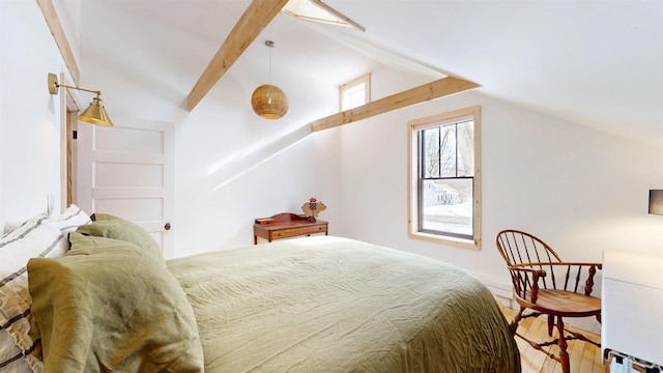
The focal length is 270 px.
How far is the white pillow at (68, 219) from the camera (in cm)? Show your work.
Endpoints: (45, 221), (91, 220)
Physical size ≈ 22.9 cm
Size in pixels = √((91 − 45)² + (221 − 220)²) = 46 px
Depth = focal length × physical size / size in pixels = 270 × 22.9 / 46 = 134.4 cm
